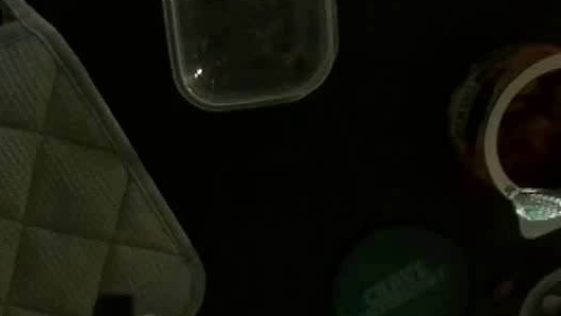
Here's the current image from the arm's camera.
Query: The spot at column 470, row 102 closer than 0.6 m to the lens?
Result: Yes
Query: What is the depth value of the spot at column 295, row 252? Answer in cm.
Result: 48.6 cm
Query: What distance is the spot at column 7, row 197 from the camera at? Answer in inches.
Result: 17.1 in
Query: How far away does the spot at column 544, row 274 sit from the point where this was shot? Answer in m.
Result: 0.513 m
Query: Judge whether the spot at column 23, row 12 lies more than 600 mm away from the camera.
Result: No
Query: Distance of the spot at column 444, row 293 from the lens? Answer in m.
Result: 0.506 m
